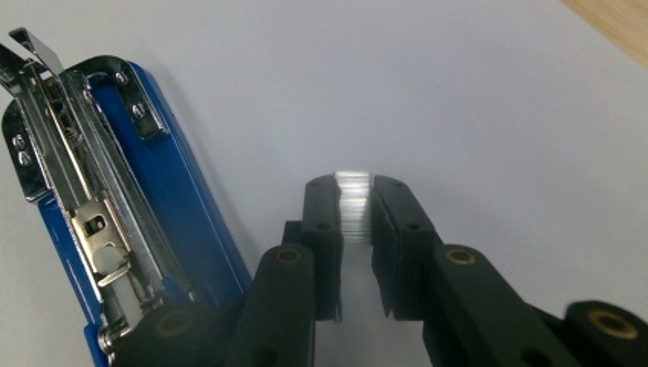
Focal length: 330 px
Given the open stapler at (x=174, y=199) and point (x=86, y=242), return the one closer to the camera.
Point (x=86, y=242).
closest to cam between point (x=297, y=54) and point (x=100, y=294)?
Point (x=100, y=294).
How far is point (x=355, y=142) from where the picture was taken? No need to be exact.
134 millimeters.
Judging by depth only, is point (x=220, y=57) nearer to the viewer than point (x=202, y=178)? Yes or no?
No.
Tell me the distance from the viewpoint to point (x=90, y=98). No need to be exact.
115 millimeters.
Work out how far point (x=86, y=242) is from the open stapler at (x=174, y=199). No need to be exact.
30 millimeters.
